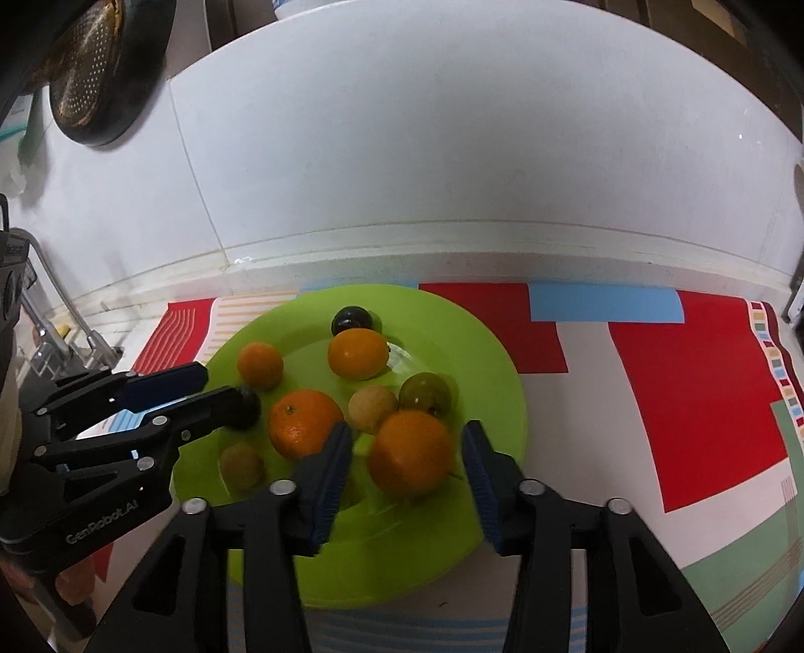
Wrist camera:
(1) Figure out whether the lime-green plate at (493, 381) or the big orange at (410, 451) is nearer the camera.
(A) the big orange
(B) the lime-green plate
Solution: A
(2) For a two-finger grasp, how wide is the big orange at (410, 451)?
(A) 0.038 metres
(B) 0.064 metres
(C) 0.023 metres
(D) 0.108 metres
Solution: A
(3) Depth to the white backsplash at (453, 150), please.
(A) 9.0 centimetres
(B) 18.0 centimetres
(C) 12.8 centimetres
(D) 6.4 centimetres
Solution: B
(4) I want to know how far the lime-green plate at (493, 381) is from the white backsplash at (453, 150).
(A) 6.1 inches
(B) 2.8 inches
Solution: A
